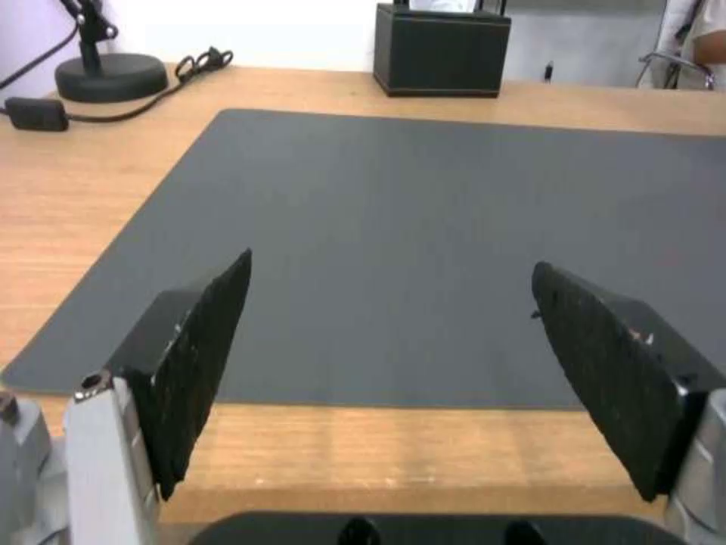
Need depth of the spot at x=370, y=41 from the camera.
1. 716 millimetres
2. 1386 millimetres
1

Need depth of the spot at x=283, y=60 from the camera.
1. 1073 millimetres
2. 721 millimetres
2

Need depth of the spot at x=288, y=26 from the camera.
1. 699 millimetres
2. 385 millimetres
1

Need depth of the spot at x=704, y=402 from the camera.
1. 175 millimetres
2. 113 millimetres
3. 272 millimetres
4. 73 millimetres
4

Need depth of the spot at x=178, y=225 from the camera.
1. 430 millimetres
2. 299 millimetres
2

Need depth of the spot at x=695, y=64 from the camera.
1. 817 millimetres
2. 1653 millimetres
2

